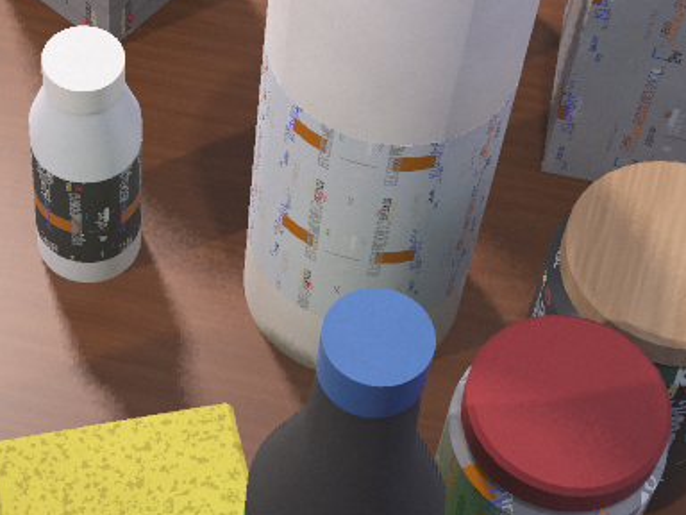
### I'd like the distance from the camera to pixel (661, 142). (in cm) Digits only.
80

### I'd like the distance from the camera to the bottle located at (345, 489). (in cm) Digits only.
55

### I'd like the distance from the camera to pixel (438, 512). (in cm) Digits only.
58

### I'd like the distance from the camera to the jar located at (543, 480). (in cm) Digits only.
60

### I'd like the distance from the camera to pixel (227, 177). (in cm) Digits only.
82

### I'd like the distance from the camera to the sponge located at (120, 510). (in cm) Digits only.
70

### Which one is closer to the lens, pixel (492, 79) or pixel (401, 299), in this image?
pixel (401, 299)

